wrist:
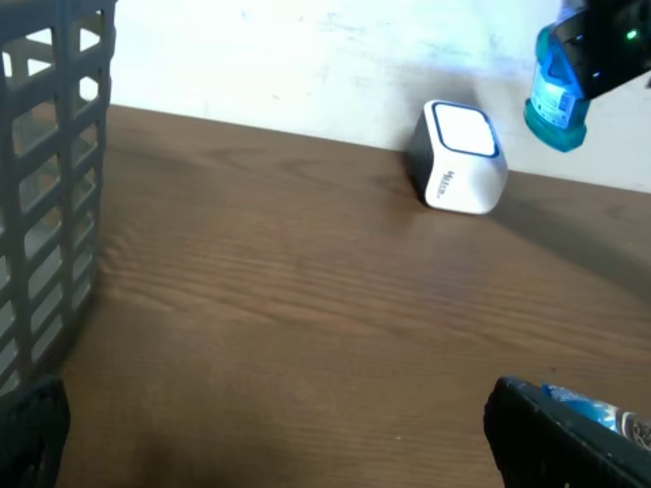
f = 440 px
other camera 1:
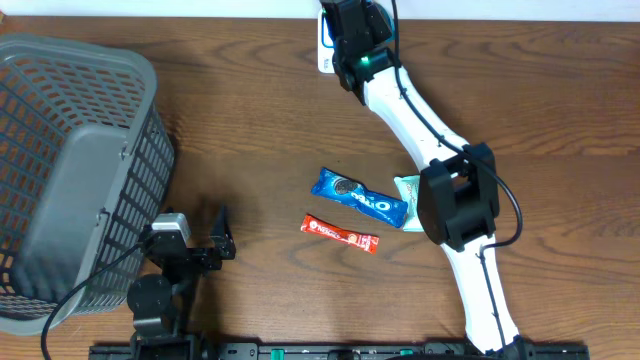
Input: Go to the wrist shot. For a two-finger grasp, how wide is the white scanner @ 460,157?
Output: 120 mm
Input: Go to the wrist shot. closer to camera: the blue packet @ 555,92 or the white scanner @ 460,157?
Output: The blue packet
